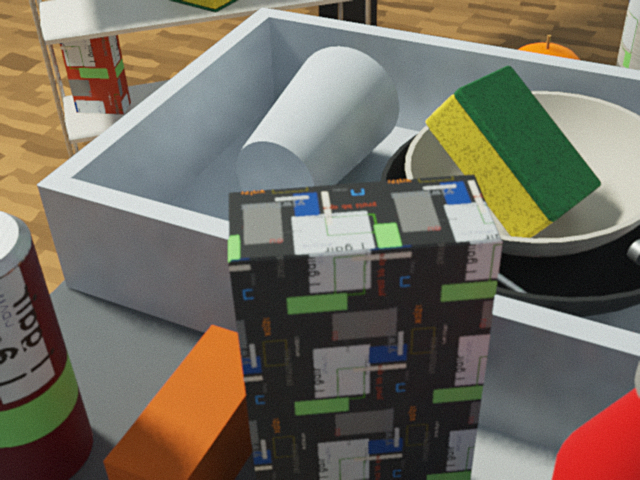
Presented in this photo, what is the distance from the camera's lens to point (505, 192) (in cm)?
46.4

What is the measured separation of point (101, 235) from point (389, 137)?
0.817 feet

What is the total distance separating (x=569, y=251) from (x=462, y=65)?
0.189 m

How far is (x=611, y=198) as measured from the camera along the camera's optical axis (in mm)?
509

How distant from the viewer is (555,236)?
493 millimetres

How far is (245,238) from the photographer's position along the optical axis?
270 mm

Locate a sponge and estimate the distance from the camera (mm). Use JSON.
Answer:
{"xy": [513, 152], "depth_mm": 457}

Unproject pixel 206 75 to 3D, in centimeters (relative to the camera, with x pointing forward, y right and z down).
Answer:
(57.1, -7.7, -11.2)

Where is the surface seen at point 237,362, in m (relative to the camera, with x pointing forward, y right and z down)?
(0.401, -0.039, 0.059)

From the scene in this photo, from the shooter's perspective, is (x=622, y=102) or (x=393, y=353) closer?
(x=393, y=353)

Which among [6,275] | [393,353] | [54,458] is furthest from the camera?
[54,458]

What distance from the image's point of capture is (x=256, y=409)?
12.02 inches

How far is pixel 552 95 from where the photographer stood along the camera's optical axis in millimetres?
547

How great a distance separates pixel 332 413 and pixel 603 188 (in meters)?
0.286

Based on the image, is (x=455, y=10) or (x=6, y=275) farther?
(x=455, y=10)

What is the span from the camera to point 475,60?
22.75 inches

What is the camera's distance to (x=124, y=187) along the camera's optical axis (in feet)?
1.695

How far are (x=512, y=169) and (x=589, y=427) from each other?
0.779 ft
